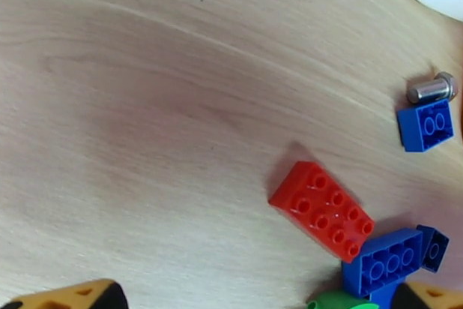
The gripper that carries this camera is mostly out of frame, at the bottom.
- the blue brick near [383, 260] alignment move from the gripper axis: Right 0.084 m / down 0.070 m
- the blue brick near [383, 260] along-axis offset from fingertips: 0.077 m
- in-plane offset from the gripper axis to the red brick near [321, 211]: Right 0.035 m / down 0.025 m
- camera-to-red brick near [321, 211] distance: 0.171 m
